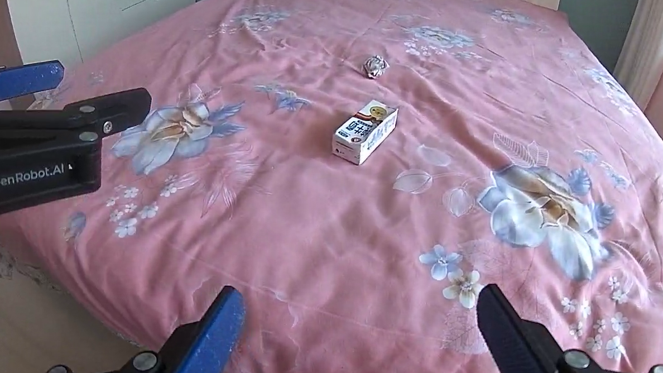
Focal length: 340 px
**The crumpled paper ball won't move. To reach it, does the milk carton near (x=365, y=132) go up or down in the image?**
up

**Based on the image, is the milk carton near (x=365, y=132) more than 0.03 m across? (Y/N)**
Y

